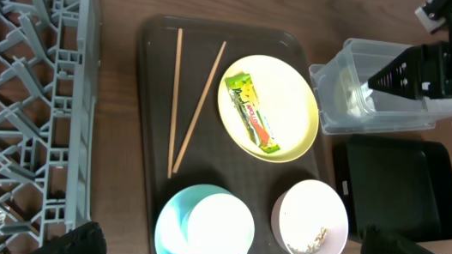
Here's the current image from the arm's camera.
1. Relative to my gripper, is the dish rack near (26, 70) on the left or the right?
Left
2. What advance is still needed to bring the fingertips level with the white bowl near (310, 208)?
About 27.6 centimetres
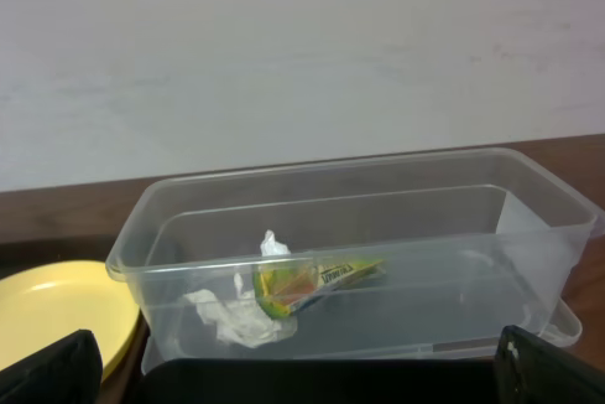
3. Relative to my gripper, is the yellow plate near (58, 299) on the left or the right?
Left
4. What advance is still needed to bring the fingertips level with the yellow plate near (58, 299)?
About 24.1 centimetres
